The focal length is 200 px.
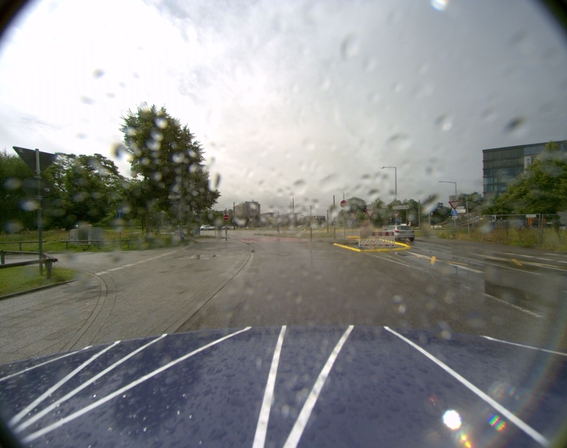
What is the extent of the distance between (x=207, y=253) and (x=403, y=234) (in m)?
15.3

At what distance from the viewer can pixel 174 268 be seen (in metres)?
7.80

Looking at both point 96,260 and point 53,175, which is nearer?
point 96,260

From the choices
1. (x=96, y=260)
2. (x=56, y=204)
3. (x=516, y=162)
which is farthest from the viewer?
(x=516, y=162)

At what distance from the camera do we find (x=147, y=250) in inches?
545

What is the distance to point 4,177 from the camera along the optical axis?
71.5ft

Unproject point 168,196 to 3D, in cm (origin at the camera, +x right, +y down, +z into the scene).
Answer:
(-1046, -269, 1787)

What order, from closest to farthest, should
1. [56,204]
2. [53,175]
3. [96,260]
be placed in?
[96,260]
[56,204]
[53,175]

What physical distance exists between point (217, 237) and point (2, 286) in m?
21.2

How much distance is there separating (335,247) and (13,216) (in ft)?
122

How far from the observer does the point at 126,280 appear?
604 cm

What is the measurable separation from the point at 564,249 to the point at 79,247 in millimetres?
29574

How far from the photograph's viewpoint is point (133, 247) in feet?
47.2

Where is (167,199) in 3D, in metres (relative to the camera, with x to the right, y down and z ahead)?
(-11.19, -2.53, 19.09)

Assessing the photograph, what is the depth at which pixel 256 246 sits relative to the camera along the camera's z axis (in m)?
15.5

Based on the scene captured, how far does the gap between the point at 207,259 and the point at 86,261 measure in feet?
19.1

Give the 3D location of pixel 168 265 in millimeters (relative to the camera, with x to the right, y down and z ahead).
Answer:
(-4828, 1633, 8246)

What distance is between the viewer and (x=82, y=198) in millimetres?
25297

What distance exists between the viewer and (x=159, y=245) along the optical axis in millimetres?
16012

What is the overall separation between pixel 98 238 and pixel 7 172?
19.1 meters

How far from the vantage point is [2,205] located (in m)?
23.2

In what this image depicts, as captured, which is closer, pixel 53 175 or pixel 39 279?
pixel 39 279

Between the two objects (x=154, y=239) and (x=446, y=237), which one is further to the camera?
(x=446, y=237)
